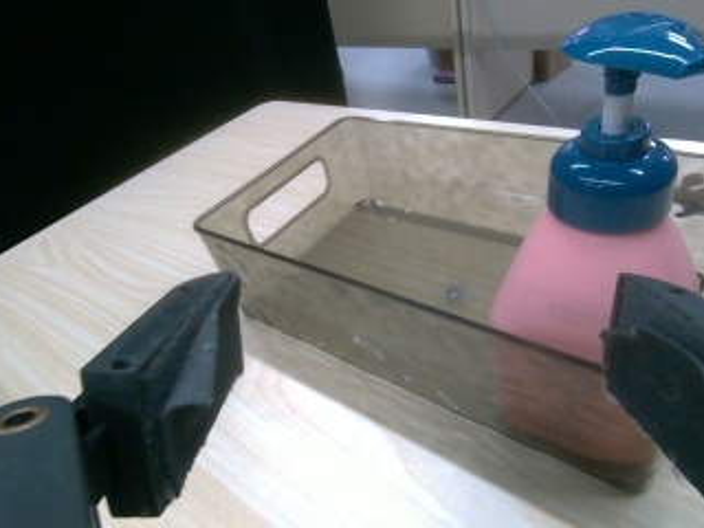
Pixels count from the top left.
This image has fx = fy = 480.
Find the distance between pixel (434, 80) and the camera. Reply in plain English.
Pixel (434, 80) sits about 234.6 centimeters away.
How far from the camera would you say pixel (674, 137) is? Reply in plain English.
About 153.7 centimeters.
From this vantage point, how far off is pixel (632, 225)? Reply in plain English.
14.2 centimeters or so.
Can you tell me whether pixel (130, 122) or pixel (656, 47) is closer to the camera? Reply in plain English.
Pixel (656, 47).
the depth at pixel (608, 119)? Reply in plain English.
Roughly 13.7 centimeters.
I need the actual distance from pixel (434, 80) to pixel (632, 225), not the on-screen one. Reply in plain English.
It's about 240.3 centimeters.
